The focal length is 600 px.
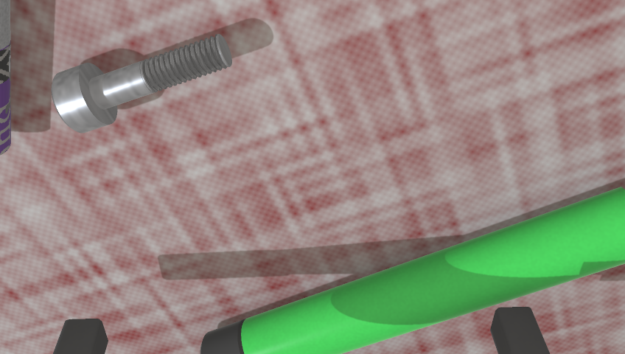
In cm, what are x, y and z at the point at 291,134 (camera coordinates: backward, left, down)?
(-12.0, 0.4, -0.8)

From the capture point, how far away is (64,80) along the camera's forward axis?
4.05 inches

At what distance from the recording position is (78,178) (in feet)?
0.412

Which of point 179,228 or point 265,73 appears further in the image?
point 179,228

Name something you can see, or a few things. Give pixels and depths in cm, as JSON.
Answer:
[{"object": "marker", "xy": [440, 284], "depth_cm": 12.8}, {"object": "bolt", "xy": [101, 94], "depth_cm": 10.4}]

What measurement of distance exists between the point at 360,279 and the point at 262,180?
0.113 feet

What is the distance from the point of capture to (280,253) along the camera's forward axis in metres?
0.139

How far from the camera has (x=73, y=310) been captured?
0.494ft

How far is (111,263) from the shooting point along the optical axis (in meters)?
0.141

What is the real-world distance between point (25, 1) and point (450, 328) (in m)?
0.122

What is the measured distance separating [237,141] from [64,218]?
1.74 inches

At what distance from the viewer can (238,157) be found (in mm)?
123

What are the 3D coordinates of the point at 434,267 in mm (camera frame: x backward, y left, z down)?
(-131, -26, 20)

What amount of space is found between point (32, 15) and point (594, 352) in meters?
0.158

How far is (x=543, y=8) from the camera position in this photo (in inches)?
4.11

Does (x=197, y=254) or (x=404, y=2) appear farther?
(x=197, y=254)

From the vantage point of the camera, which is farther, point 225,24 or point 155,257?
point 155,257

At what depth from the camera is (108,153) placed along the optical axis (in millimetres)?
122
